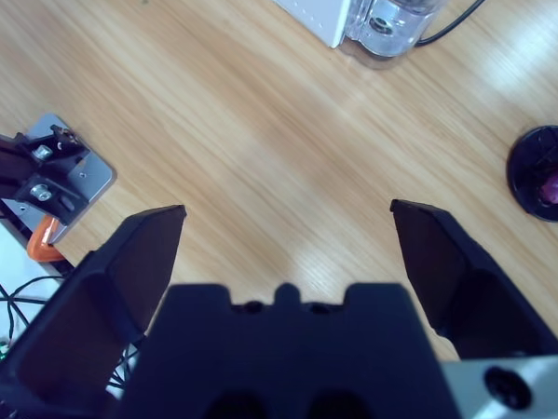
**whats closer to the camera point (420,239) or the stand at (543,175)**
point (420,239)

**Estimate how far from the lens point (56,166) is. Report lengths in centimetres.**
about 29.8 cm

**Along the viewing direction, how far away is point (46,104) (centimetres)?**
about 33.1 cm

